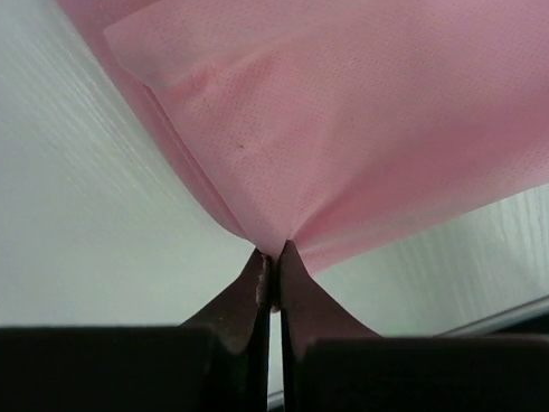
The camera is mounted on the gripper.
1. hey which is further back, the point at (216, 306) or the point at (454, 91)
the point at (454, 91)
2. hey which is further back, the point at (83, 29) or the point at (447, 174)
the point at (447, 174)
3. Please report the distance between the lens and the point at (363, 144). (Unit: inches)
6.2 inches
